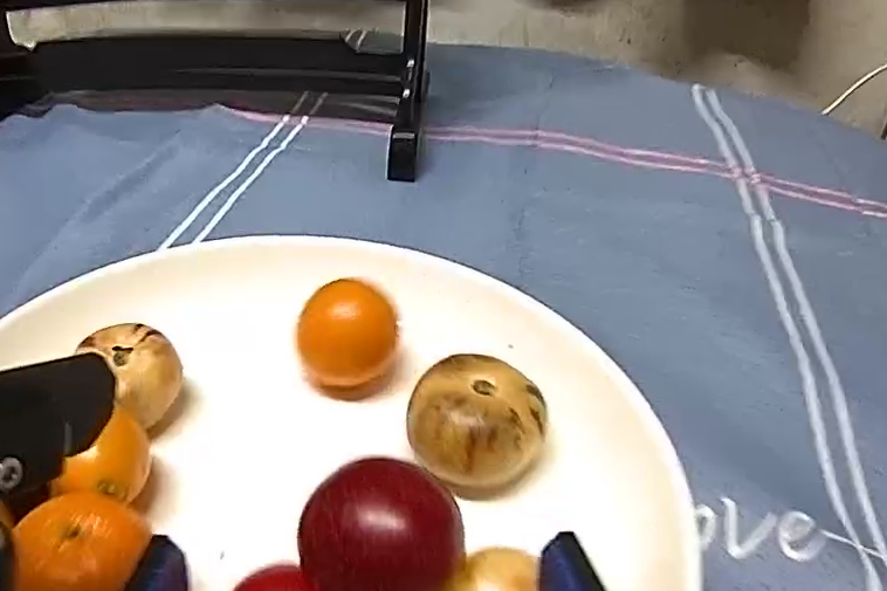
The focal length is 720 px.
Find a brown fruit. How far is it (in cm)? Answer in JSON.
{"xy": [478, 419], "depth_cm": 21.4}
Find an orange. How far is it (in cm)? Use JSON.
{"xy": [345, 331], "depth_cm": 24.5}
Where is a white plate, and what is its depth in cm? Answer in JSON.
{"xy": [635, 423], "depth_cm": 21.8}
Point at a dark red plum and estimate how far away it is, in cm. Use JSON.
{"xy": [380, 534], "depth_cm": 15.5}
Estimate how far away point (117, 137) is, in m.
0.446
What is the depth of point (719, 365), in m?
0.278
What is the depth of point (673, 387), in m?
0.269
